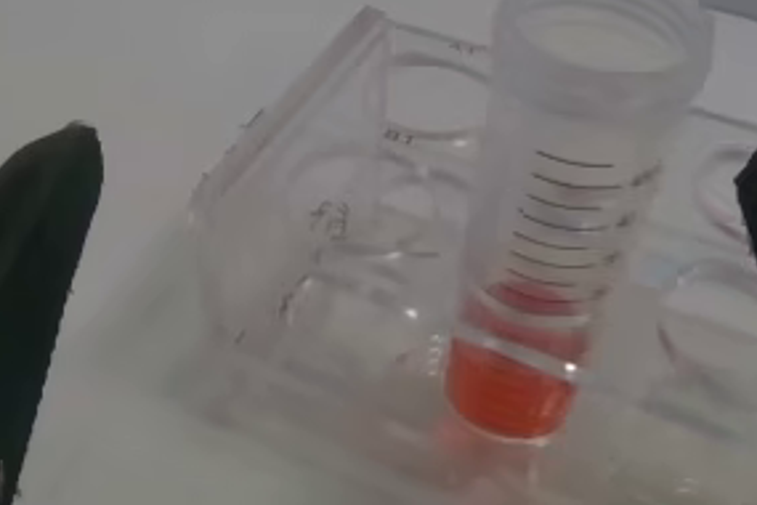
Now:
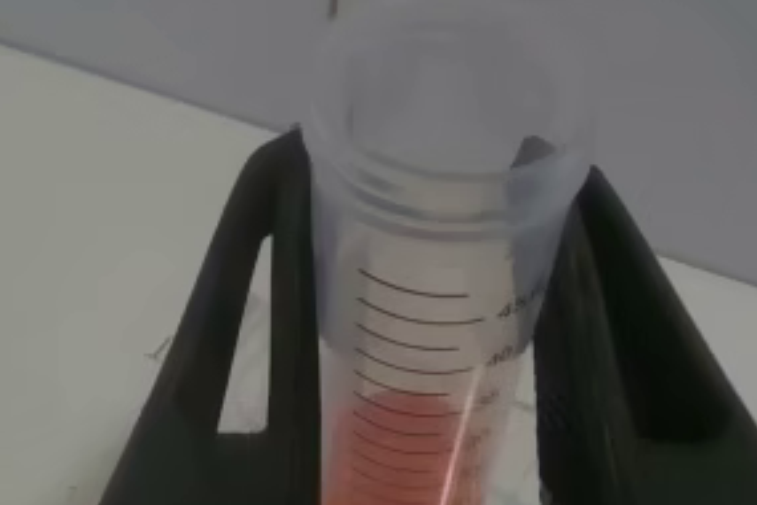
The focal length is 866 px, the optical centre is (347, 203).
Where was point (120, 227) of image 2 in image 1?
[185, 7]
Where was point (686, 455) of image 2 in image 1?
on the gripper
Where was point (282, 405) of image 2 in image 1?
on the gripper
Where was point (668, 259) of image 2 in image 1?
out of view
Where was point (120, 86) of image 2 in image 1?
out of view
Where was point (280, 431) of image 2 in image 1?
on the gripper
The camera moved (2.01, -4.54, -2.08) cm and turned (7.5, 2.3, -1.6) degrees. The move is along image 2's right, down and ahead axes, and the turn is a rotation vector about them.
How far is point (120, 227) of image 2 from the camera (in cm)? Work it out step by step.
Same point in image 1: (185, 7)
Lens distortion: small
With the camera's turn undone = (185, 7) rotated by (-7.5, -2.3, 1.6) degrees = (156, 117)
Parallax in y = 117 - 227 = -110 px
Pixels from centre = 117 - 203 = -86 px
Depth = (focal length × move down - pixels from centre × move ahead) / parallax = (866 × (-4.54) - (-86) × (-2.08)) / (-110) = (-3931.64 - 178.88) / (-110) = -4110.52 / (-110) = 37.4 cm
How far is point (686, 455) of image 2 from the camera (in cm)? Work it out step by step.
Same point in image 1: it moves with the camera, so can't triangulate
Depth by eye ≈ 7.7 cm
